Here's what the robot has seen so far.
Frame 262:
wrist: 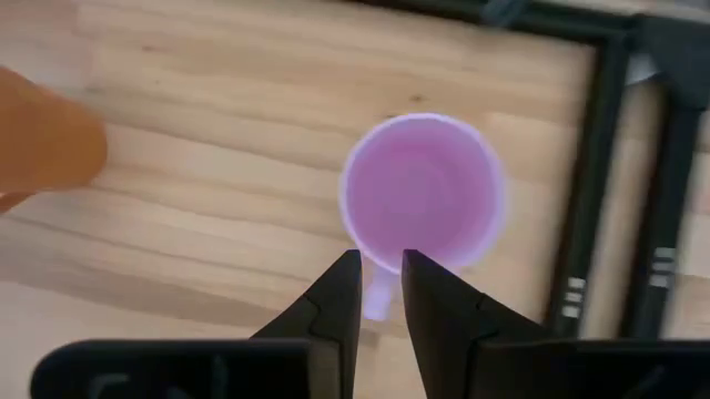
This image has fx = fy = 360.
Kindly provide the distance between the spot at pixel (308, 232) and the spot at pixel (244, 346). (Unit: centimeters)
25 centimetres
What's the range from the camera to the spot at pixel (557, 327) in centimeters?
26 centimetres
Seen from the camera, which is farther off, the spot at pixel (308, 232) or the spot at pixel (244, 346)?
the spot at pixel (308, 232)
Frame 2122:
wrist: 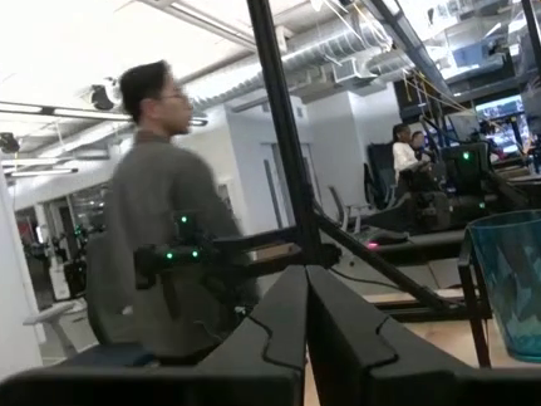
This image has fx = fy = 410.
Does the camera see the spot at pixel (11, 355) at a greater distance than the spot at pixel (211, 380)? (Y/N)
Y
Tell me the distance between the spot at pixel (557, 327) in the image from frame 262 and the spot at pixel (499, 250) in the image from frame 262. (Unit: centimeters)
7 centimetres
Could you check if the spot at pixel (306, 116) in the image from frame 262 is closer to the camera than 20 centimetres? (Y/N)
N
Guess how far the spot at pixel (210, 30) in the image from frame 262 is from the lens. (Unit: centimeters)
29 centimetres
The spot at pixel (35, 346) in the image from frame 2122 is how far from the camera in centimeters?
267 centimetres
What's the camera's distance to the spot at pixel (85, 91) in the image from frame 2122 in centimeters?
475 centimetres
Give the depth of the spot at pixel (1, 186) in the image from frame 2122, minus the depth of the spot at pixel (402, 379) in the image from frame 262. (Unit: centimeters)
242 centimetres
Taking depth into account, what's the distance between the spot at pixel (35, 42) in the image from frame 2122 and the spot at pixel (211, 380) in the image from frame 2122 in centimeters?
446 centimetres
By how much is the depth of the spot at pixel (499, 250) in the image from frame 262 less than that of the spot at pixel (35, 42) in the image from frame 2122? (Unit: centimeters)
341 centimetres
